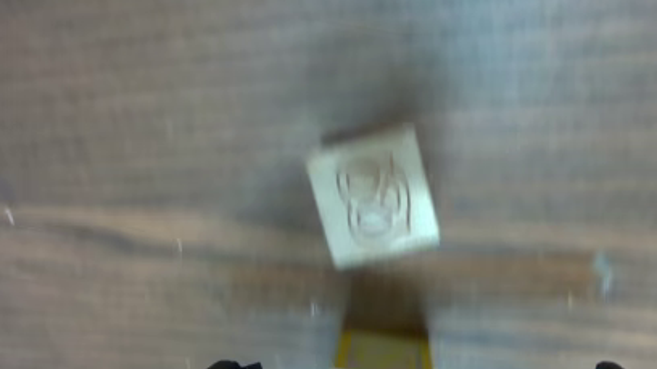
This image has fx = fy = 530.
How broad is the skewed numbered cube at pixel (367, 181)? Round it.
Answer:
Somewhere near 3 centimeters.
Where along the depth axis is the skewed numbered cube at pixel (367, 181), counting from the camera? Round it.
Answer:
Somewhere near 13 centimeters.
